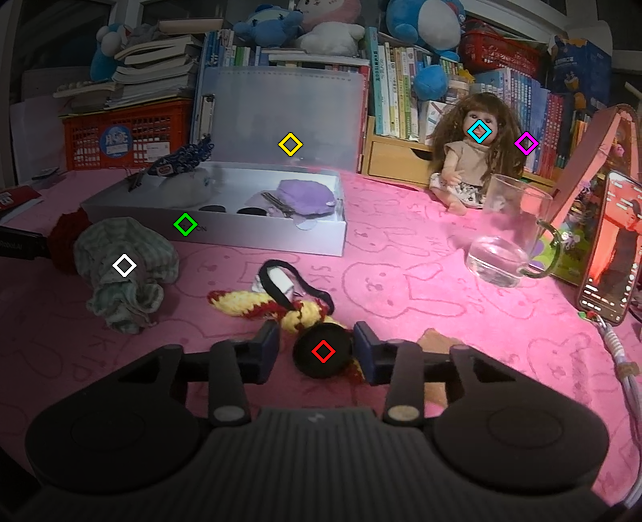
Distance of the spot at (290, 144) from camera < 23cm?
No
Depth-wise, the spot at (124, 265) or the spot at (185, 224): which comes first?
The spot at (124, 265)
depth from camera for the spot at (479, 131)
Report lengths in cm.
44.4cm
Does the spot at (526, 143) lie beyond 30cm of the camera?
Yes
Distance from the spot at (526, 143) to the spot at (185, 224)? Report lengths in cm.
73.3cm
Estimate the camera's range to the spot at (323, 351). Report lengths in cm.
15.4cm
